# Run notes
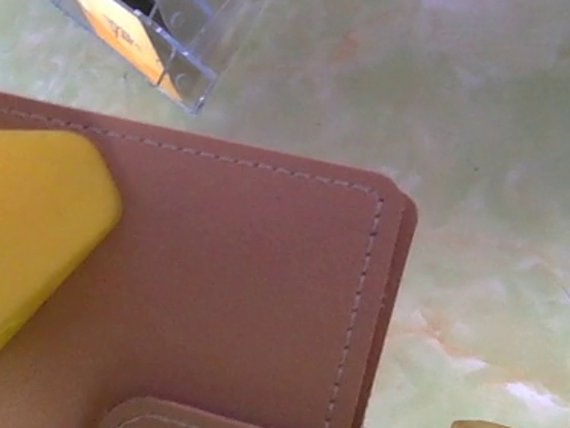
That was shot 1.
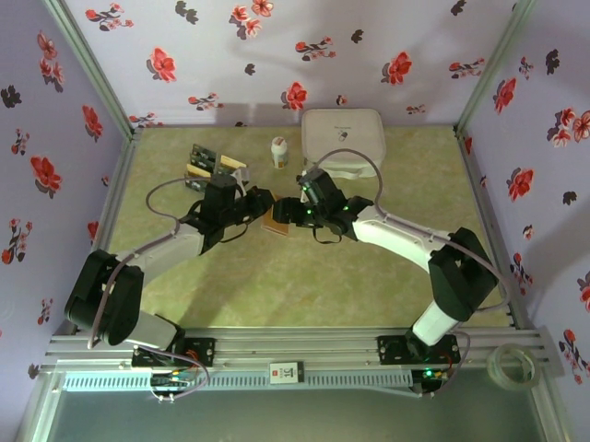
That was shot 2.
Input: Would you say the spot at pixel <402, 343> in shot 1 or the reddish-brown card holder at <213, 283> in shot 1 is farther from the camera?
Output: the spot at pixel <402, 343> in shot 1
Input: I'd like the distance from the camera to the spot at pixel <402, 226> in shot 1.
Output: ~90 millimetres
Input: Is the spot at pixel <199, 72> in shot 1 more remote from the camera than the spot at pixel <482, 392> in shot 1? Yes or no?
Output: yes
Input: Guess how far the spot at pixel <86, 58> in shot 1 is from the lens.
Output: ~343 millimetres
